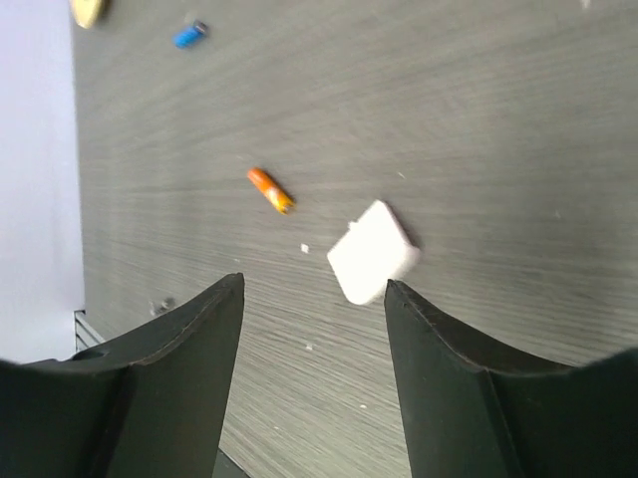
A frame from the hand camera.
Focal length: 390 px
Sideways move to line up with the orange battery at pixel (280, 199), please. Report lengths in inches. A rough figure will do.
1 in left.
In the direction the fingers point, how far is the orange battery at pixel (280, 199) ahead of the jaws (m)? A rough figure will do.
Around 0.09 m forward.
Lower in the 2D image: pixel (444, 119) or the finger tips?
In the 2D image, the finger tips appear lower than pixel (444, 119).
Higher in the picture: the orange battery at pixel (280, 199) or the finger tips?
The orange battery at pixel (280, 199) is higher in the picture.
